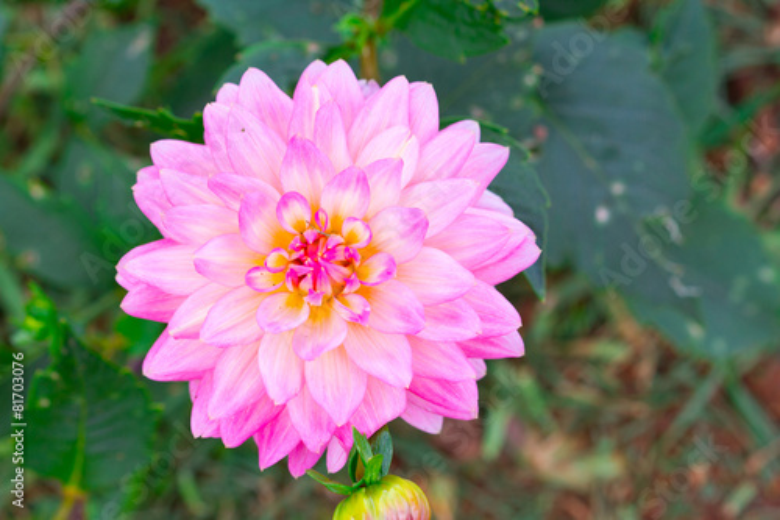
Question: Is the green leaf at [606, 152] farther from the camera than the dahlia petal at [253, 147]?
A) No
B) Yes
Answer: B

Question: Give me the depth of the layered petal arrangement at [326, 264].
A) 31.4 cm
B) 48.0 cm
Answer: A

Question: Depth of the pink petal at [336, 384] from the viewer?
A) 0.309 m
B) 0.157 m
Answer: A

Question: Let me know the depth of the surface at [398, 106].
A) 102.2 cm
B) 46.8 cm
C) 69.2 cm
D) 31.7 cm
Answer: D

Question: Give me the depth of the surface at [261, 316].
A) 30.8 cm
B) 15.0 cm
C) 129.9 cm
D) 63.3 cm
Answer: A

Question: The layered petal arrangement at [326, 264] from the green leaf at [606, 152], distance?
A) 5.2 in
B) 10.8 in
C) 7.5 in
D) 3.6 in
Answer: C

